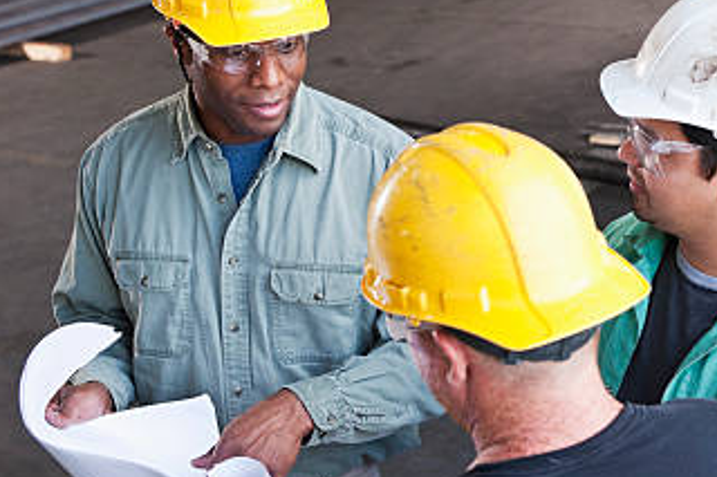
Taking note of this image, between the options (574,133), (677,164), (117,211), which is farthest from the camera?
(574,133)

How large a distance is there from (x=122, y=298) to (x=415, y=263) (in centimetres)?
116

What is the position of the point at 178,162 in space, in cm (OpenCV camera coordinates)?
(-35, -15, 245)

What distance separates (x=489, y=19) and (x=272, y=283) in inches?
340

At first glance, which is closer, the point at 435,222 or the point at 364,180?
the point at 435,222

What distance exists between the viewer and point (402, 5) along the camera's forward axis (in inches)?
447

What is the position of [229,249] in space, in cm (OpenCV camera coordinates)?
(-24, 2, 240)

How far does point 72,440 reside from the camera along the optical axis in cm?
190

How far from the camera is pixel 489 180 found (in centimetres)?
151

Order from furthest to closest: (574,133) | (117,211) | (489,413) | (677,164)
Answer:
(574,133) → (117,211) → (677,164) → (489,413)

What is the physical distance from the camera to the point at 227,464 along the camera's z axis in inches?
75.9

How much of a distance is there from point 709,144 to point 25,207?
18.1ft

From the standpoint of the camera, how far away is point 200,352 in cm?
244

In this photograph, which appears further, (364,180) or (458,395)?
(364,180)

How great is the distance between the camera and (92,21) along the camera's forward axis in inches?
446

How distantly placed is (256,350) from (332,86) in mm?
6673

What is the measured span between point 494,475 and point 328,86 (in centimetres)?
774

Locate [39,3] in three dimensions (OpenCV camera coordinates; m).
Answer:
(-2.78, -2.05, 11.05)

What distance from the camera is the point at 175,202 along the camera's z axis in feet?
8.02

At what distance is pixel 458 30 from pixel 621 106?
8357 mm

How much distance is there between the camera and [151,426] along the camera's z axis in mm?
2160

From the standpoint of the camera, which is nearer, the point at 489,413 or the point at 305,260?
the point at 489,413

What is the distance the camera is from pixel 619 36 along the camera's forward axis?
9835 millimetres
